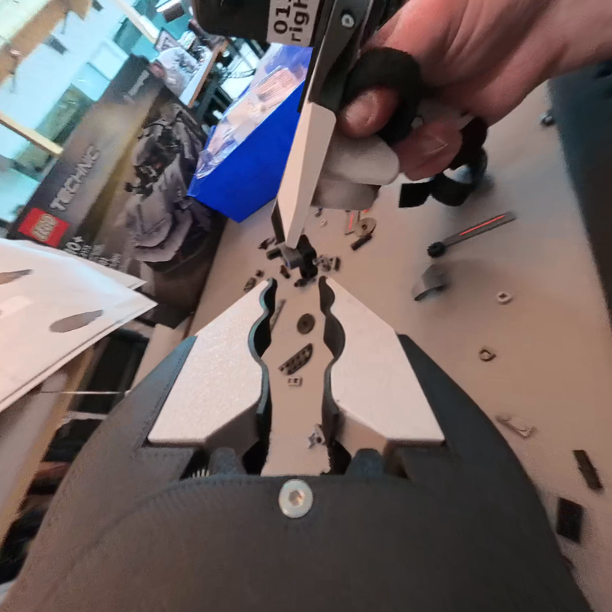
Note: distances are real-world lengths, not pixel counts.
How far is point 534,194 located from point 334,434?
0.23m

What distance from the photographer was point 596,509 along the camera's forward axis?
0.13 metres

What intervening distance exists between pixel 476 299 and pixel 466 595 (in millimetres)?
195

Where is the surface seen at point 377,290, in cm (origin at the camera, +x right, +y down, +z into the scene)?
(6.6, -1.5, 25.9)

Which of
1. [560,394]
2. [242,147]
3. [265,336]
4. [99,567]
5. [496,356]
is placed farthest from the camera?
[242,147]

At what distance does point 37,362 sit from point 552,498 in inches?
14.10

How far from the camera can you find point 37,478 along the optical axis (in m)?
1.45

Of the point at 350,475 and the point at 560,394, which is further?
the point at 560,394

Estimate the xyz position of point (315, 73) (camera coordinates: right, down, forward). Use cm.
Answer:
(0.4, -10.5, 12.4)

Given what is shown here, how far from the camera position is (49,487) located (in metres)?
1.44

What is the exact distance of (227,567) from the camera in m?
0.04

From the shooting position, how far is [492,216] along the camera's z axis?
0.713 feet

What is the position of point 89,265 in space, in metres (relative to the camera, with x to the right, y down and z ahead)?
(-0.266, -0.049, 0.326)

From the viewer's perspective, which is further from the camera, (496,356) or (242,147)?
(242,147)

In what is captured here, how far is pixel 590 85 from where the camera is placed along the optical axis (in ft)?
0.63

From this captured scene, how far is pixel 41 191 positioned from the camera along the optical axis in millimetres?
358

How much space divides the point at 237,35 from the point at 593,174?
0.24m

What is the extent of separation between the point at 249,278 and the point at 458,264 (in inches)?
11.50

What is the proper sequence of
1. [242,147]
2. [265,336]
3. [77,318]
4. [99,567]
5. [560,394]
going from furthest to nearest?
[242,147] > [77,318] > [560,394] > [265,336] > [99,567]

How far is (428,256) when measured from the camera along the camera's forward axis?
24.0 centimetres

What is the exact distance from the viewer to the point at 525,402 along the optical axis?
6.32 inches

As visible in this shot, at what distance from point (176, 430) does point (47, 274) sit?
339mm

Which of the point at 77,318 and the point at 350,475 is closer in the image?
the point at 350,475
